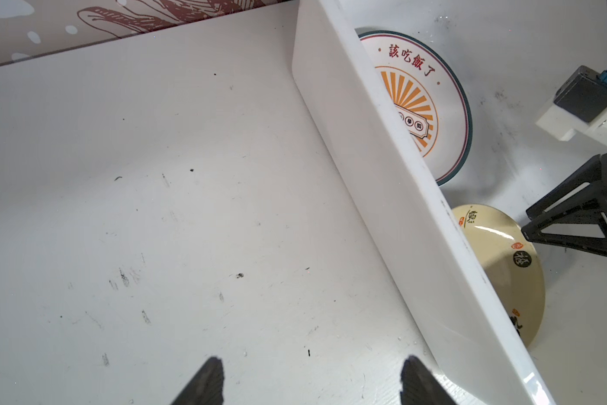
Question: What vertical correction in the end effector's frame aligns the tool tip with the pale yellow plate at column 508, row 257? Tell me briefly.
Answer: Shift 0.114 m down.

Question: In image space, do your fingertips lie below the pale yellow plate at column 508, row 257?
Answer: Yes.

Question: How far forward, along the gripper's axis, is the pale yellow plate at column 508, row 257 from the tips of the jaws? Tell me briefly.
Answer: Around 0.208 m to go.

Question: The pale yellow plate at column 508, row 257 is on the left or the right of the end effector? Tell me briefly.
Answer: right

